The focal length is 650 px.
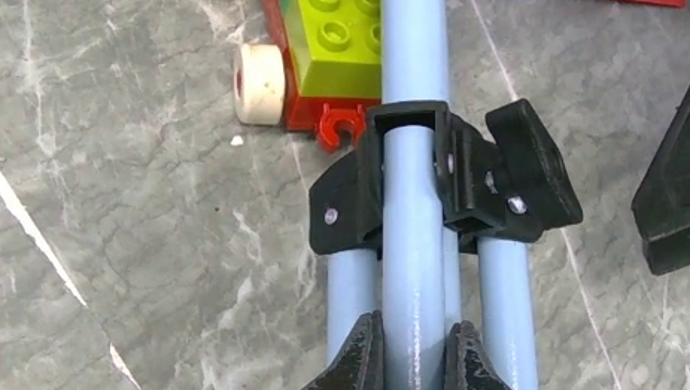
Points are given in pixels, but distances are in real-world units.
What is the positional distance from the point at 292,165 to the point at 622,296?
142 mm

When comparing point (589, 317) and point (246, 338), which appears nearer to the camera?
point (246, 338)

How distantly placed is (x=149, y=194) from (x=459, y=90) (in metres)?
0.135

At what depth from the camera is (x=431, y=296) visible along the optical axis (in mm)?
138

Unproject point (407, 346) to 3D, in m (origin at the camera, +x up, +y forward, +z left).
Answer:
(-0.032, 0.133, -0.013)

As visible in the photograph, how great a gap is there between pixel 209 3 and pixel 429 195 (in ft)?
0.508

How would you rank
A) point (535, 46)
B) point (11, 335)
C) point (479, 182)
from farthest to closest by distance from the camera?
point (535, 46), point (11, 335), point (479, 182)

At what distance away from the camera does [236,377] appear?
196 millimetres

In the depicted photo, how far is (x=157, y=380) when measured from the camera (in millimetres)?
191

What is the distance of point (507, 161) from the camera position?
15.9cm

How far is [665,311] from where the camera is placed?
0.253 metres

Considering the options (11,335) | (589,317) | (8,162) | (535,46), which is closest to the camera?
(11,335)

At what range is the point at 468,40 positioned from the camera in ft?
0.975

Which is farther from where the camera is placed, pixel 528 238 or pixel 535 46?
pixel 535 46

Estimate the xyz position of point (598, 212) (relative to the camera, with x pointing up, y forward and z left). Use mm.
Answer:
(-7, 269, -111)

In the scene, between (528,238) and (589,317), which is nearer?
(528,238)

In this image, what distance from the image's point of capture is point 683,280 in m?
0.265

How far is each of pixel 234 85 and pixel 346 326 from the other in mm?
112

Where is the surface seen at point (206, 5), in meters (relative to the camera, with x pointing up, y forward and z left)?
(0.071, 0.264, 0.051)

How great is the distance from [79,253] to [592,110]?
0.226 meters

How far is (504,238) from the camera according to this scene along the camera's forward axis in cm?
16.3

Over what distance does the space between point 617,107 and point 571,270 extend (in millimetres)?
102

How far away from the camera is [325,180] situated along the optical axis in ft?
0.578
